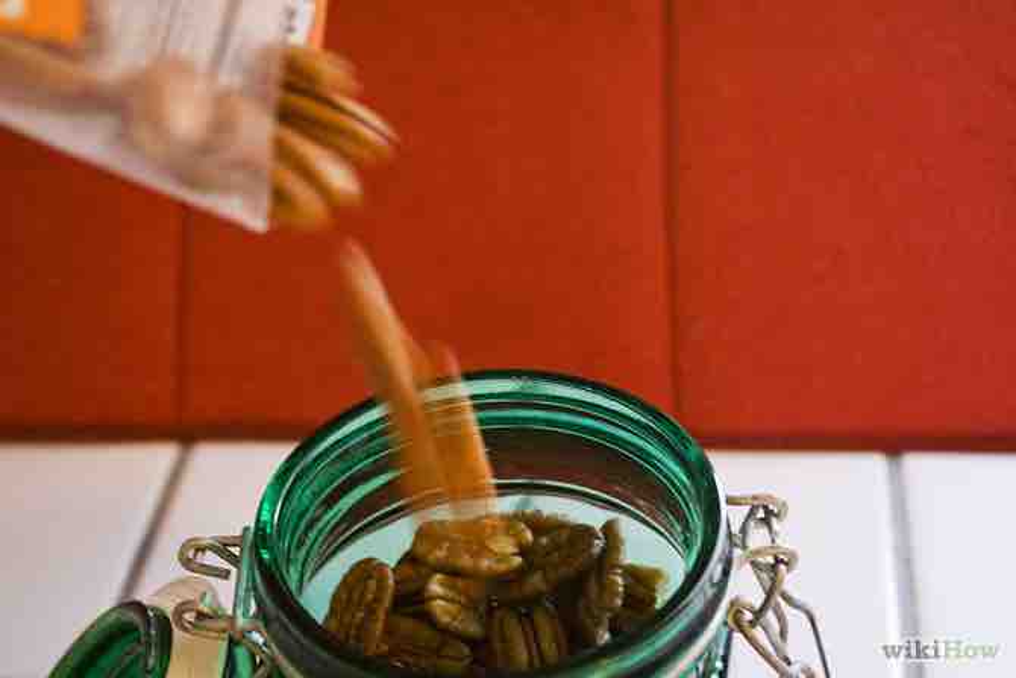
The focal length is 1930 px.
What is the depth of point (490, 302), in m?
0.617
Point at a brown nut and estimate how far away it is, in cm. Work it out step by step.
Position in the image: (604, 587)
Edge pixels: (590, 643), (617, 521)
Apparent size = √((617 - 590)² + (643 - 521)²) = 125 px
True size ≈ 2.7 cm
Depth = focal length · true size / apparent size = 1930 · 2.7 / 125 = 41.7 cm
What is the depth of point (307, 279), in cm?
62.2
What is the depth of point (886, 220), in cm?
59.2
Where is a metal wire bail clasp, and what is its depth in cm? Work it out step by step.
Position in the image: (213, 546)
Edge pixels: (176, 557), (238, 552)
Apparent size = √((238 - 176)² + (557 - 552)²) = 62 px
True size ≈ 1.4 cm
Depth = focal length · true size / apparent size = 1930 · 1.4 / 62 = 43.6 cm
